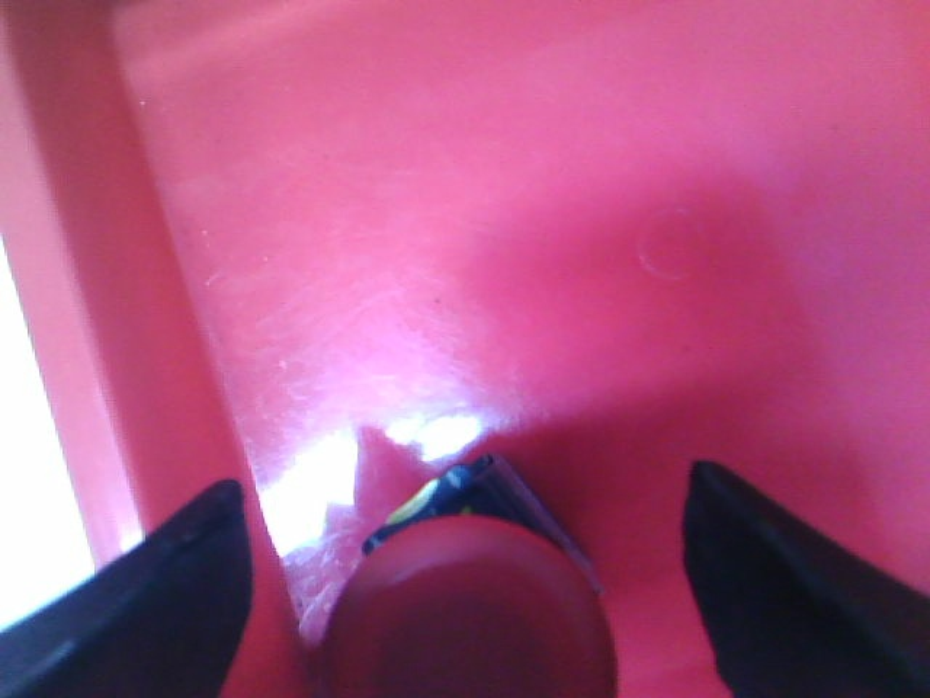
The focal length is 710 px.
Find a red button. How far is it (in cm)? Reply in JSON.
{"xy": [465, 618], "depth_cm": 8.5}
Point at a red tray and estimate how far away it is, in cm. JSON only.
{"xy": [509, 220], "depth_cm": 17.0}
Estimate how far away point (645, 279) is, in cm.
16.6
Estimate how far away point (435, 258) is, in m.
0.171
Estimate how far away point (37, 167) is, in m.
0.150
